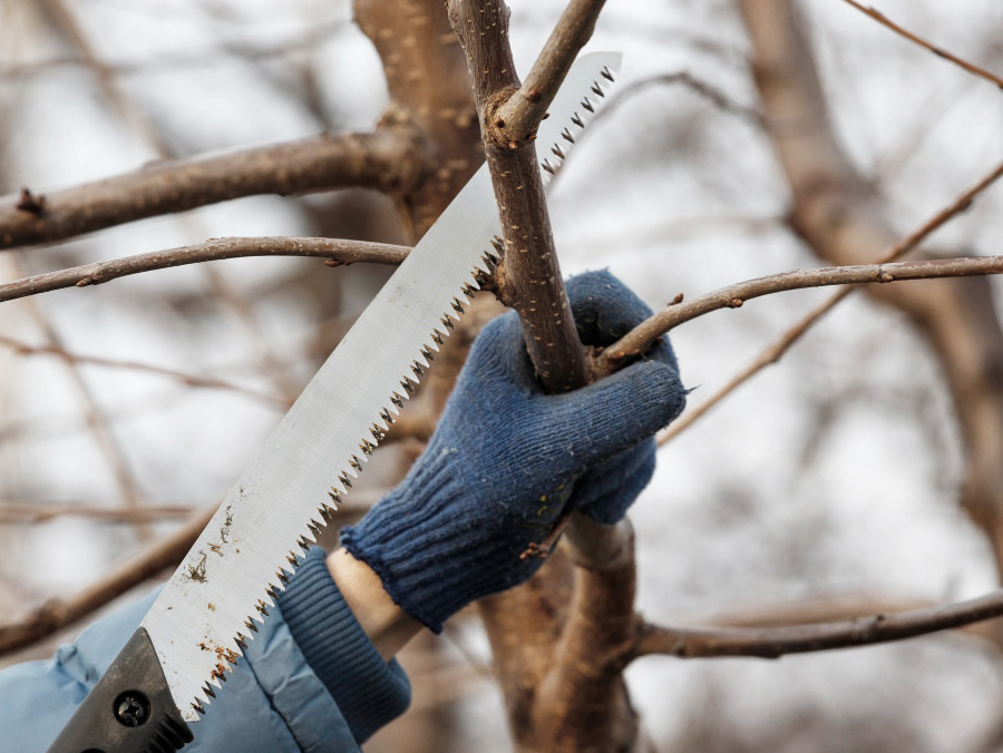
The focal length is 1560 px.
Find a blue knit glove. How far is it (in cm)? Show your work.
Pixel: (518, 462)
Edges: (388, 589), (649, 312)
Size in the image = √((649 - 388)² + (589 - 312)²) = 381 px
Actual size ≈ 15.6 cm
Distance from the camera = focal length · actual size / size in the image = 1560 · 15.6 / 381 = 63.9 cm
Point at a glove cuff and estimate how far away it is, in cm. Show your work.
Pixel: (437, 545)
Edges: (370, 511), (517, 583)
Size in the image = √((517 - 370)² + (583 - 511)²) = 164 px
Actual size ≈ 6.9 cm
Distance from the camera = focal length · actual size / size in the image = 1560 · 6.9 / 164 = 65.6 cm
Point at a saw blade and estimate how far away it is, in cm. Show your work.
Pixel: (338, 426)
Edges: (165, 671), (600, 52)
Size in the image = √((600 - 165)² + (671 - 52)²) = 757 px
Actual size ≈ 30.0 cm
Distance from the camera = focal length · actual size / size in the image = 1560 · 30.0 / 757 = 61.8 cm
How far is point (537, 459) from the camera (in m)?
0.620
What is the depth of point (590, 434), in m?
0.608
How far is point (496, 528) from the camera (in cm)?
64.3
